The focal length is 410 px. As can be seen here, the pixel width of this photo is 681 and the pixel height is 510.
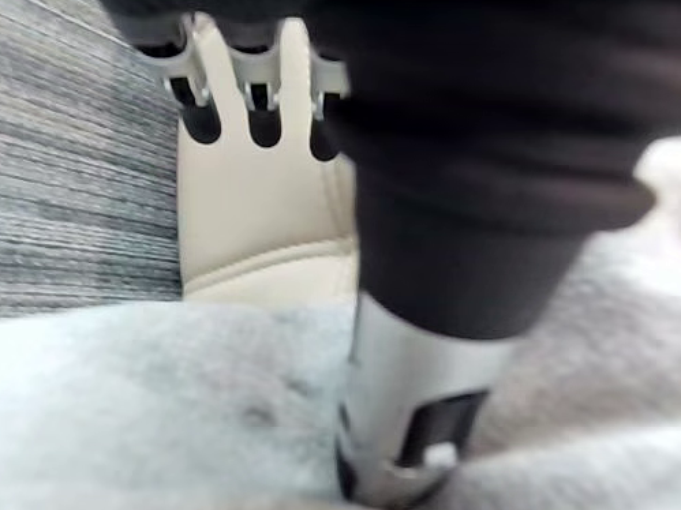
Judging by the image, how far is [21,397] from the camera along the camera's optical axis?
0.101 meters

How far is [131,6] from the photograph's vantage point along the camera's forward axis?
71 mm

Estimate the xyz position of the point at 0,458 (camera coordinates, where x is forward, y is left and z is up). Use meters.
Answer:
(0.090, 0.076, -0.046)

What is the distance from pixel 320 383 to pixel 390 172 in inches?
2.89

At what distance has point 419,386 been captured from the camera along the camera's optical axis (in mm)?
73

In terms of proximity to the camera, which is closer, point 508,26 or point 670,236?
point 508,26

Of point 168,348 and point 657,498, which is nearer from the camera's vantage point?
point 657,498

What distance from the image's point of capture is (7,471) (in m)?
0.088

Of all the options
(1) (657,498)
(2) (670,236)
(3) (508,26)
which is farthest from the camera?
(2) (670,236)

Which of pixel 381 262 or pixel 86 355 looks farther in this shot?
pixel 86 355

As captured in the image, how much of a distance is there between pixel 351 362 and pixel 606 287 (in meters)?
0.057

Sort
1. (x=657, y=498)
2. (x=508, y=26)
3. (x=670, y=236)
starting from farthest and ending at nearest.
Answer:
1. (x=670, y=236)
2. (x=657, y=498)
3. (x=508, y=26)

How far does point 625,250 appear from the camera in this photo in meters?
0.096

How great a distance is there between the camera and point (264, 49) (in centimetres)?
12.8

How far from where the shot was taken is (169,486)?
0.299 ft

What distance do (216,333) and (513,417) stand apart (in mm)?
81

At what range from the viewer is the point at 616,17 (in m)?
0.043

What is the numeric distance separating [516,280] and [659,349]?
0.135ft

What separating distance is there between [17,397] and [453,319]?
109 millimetres

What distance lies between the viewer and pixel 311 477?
0.093 meters

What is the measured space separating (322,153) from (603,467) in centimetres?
11.3

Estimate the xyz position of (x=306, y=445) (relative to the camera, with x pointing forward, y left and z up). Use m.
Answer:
(0.100, 0.008, -0.045)

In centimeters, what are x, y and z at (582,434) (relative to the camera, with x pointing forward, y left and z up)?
(8.0, -4.4, -3.3)
